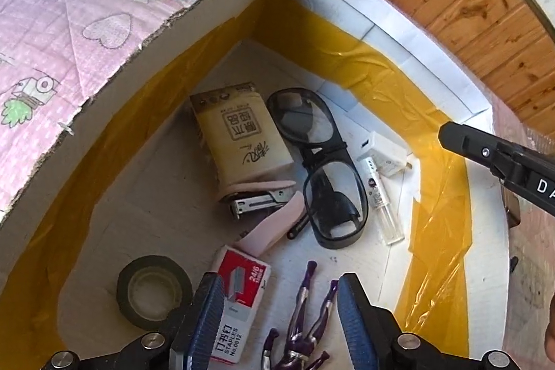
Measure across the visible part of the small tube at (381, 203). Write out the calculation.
Real span ≈ 8.5 cm
Edges: (363, 157), (396, 242)
Apparent span = √((396 - 363)² + (242 - 157)²) = 91 px
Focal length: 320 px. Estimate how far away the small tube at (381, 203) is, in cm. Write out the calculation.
Depth = focal length × real span / apparent span = 320 × 8.5 / 91 = 29.9 cm
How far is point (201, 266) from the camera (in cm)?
20.2
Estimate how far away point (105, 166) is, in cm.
13.1
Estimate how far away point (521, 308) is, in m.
0.369
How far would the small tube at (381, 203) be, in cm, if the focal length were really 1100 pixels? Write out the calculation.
Depth = focal length × real span / apparent span = 1100 × 8.5 / 91 = 102.7 cm
